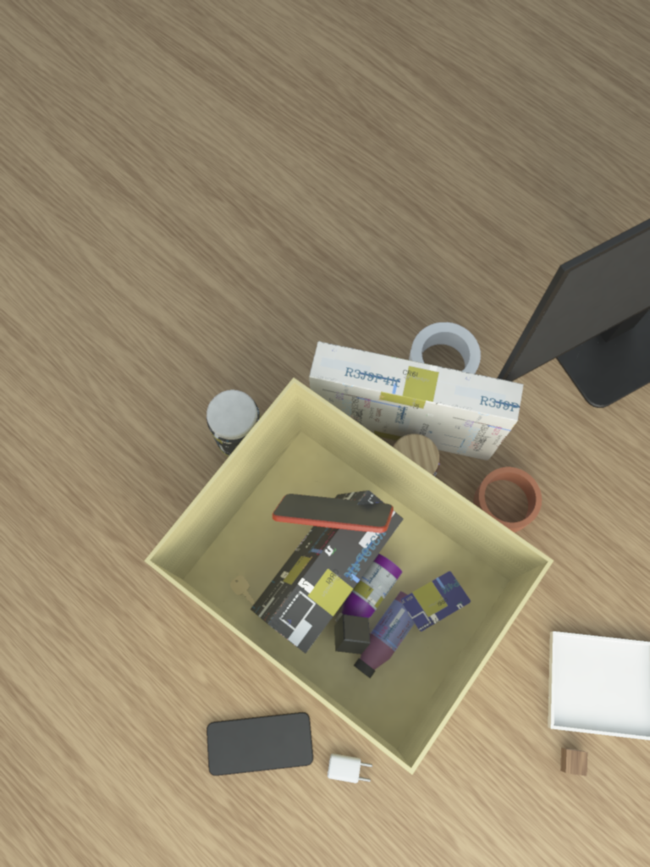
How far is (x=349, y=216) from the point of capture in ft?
4.347

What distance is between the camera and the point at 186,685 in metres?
1.098

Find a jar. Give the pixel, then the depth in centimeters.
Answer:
(231, 419), 109.4 centimeters

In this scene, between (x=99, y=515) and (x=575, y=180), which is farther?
(x=575, y=180)

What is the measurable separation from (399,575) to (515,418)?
0.287 m

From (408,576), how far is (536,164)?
765 millimetres

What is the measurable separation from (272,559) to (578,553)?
46.2cm

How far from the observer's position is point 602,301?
37.12 inches

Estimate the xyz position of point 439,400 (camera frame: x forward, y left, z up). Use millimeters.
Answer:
(1010, -152, 43)

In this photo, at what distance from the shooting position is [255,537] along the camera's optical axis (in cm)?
115.8

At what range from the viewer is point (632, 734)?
1.070m

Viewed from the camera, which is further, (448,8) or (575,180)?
(448,8)

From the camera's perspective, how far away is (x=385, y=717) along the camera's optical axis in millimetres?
1080

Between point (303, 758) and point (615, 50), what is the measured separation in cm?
135.2

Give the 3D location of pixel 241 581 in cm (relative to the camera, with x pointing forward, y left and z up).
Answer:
(113.5, 12.4, -22.0)

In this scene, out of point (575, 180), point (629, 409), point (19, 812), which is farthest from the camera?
point (575, 180)

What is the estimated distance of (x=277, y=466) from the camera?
1.191 meters

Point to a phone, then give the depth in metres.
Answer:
(259, 743), 1.067 metres

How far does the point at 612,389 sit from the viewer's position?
3.984 feet
